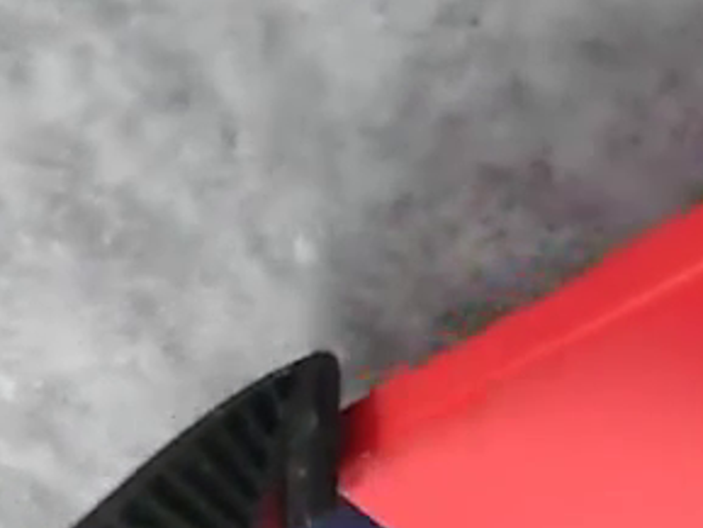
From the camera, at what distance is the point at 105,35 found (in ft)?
0.326

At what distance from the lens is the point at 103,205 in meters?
0.114

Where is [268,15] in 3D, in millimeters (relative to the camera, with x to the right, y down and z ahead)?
(-7, -21, 95)

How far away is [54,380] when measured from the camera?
5.30 inches

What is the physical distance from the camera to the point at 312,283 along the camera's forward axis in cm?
11.6

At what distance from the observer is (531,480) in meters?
0.110

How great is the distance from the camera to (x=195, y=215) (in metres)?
0.112

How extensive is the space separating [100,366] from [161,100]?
0.040 meters

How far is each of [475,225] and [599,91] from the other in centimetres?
2.0

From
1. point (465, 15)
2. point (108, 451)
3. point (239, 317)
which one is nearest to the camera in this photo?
point (465, 15)

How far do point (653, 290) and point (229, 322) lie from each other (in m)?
0.049

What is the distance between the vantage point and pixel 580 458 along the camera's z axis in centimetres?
10.8

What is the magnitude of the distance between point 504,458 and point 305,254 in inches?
1.13

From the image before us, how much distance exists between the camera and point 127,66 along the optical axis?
0.101 meters

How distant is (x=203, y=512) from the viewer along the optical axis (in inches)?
3.88

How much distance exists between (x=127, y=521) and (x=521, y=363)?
1.45 inches

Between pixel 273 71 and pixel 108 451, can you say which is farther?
pixel 108 451

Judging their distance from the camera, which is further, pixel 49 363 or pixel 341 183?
pixel 49 363

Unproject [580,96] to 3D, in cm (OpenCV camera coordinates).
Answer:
(2.0, -1.5, 9.4)

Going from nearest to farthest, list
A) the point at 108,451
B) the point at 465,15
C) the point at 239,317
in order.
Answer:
the point at 465,15 → the point at 239,317 → the point at 108,451

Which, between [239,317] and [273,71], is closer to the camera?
[273,71]

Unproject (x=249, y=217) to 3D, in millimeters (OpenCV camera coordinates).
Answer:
(-10, -5, 111)
